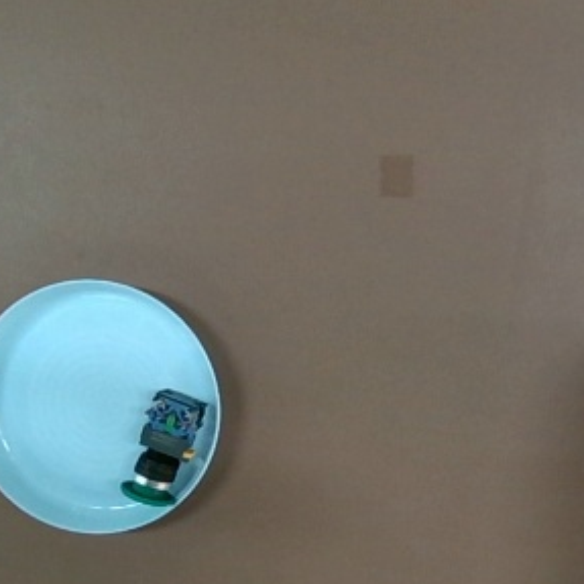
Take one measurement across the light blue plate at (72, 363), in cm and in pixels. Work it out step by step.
True size ≈ 18.3 cm
Edges: (93, 281), (93, 532)
Size in pixels = 532 - 281 = 251 px
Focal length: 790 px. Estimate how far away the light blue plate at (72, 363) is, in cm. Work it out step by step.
Distance = focal length × true size / size in pixels = 790 × 18.3 / 251 = 57.6 cm
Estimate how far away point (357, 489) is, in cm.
58.6
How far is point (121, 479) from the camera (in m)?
0.586
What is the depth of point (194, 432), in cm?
55.8
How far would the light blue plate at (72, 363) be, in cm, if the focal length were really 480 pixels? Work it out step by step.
Distance = focal length × true size / size in pixels = 480 × 18.3 / 251 = 35.0 cm
